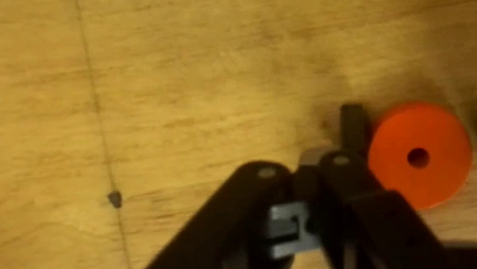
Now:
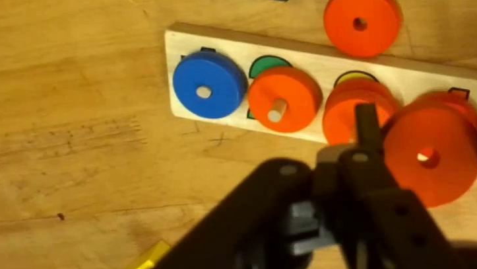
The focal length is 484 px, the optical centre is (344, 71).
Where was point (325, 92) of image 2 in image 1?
out of view
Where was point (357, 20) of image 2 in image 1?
out of view
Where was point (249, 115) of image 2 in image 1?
out of view
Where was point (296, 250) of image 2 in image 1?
on the gripper
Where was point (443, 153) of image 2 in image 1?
moved
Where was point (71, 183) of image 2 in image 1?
out of view
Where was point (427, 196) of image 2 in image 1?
moved
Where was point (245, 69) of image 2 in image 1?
out of view
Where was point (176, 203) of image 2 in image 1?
out of view
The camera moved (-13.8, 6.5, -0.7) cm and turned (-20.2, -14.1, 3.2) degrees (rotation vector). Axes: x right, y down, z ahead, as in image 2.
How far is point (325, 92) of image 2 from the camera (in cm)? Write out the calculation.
In image 1: out of view, so can't triangulate
Estimated depth ~ 25.0 cm
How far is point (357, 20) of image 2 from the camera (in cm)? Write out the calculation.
In image 1: out of view, so can't triangulate
Estimated depth ~ 23.6 cm
